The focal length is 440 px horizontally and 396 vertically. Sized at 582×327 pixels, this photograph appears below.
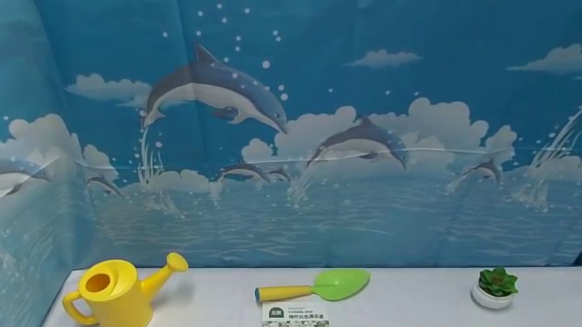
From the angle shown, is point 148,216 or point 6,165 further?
point 148,216

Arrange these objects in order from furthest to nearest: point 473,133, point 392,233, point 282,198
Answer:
point 392,233
point 282,198
point 473,133

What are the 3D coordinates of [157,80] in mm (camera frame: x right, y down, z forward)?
(-170, -117, 556)

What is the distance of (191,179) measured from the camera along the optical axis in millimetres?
667

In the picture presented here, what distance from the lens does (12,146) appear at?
60.2cm

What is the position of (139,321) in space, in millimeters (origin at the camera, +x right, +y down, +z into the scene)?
(-262, 303, 717)

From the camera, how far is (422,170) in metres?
0.693

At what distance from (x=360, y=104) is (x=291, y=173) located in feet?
0.505

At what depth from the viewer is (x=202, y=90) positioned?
569mm

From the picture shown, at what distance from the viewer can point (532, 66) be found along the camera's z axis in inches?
22.83

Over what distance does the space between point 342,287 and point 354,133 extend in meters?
0.325

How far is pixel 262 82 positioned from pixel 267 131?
8.1 centimetres

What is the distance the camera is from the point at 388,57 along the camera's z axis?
21.96 inches

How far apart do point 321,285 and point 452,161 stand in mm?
326

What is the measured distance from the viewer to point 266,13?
0.512 metres

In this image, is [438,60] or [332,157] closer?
[438,60]

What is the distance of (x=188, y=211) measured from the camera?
0.722m

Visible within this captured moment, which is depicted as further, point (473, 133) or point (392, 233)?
point (392, 233)

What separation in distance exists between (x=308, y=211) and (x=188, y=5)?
401mm

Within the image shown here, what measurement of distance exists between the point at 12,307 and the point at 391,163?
2.049 ft

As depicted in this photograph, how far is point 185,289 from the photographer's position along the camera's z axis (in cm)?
80.9

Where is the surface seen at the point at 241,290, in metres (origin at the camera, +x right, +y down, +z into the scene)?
(-0.093, 0.266, 0.804)

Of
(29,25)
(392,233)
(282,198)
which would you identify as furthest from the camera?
(392,233)
